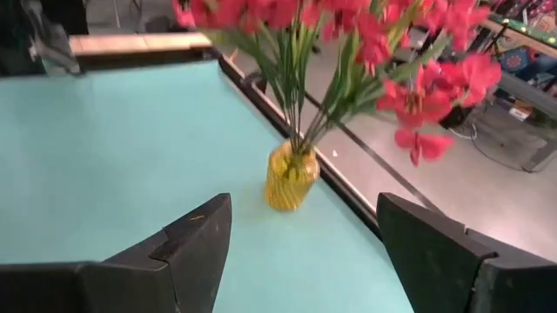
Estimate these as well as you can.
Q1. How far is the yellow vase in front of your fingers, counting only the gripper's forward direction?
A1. The yellow vase is 0.247 meters ahead.

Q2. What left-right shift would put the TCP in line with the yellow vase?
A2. 0.002 meters left, approximately.

